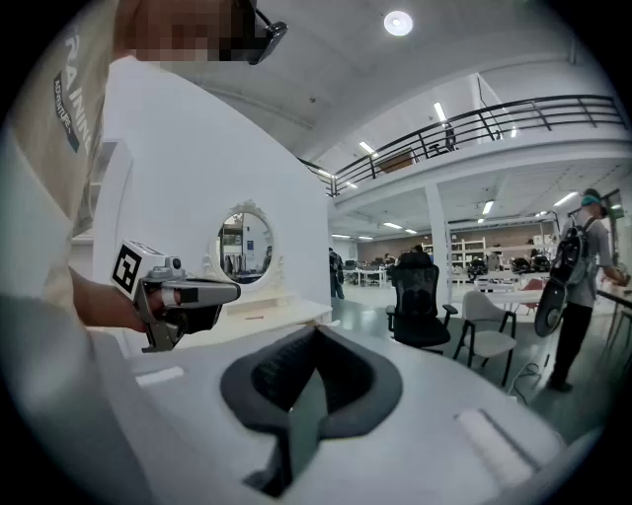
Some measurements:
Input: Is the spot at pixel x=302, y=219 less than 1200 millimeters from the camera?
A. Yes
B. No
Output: B. No
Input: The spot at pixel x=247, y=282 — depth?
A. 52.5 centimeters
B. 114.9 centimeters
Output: B. 114.9 centimeters
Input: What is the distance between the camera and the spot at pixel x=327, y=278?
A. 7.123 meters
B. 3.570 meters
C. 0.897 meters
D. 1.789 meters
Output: D. 1.789 meters
